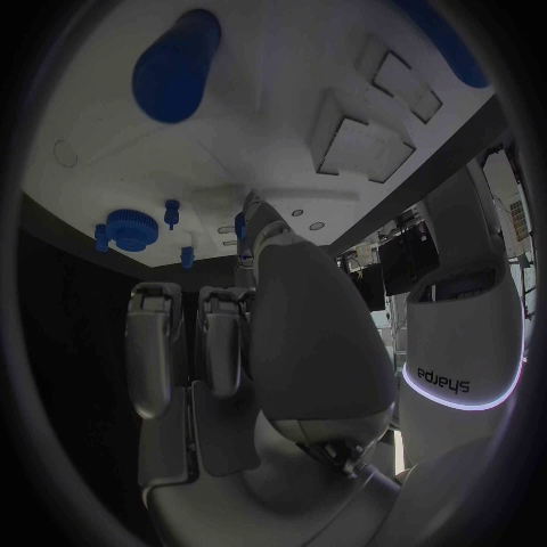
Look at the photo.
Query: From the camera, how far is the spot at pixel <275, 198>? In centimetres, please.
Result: 13.7
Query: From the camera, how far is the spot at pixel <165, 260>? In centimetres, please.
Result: 25.0
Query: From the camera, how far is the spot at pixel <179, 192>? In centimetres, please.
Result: 11.2
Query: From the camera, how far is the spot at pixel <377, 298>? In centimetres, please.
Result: 106.6
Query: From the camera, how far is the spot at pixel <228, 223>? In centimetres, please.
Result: 16.8
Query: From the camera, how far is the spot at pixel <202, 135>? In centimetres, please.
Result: 7.3
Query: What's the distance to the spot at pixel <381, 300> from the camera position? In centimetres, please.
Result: 103.6
